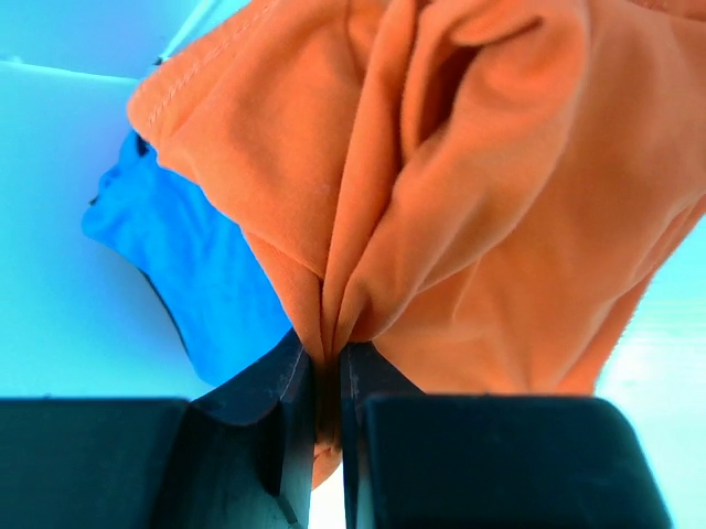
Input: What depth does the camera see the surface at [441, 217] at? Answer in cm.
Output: 12 cm
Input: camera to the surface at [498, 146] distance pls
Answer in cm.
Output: 13 cm
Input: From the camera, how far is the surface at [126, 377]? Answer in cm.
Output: 42 cm
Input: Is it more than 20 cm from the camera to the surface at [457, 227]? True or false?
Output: false
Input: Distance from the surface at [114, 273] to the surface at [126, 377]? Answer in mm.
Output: 103 mm
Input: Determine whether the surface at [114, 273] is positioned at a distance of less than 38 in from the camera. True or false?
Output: true
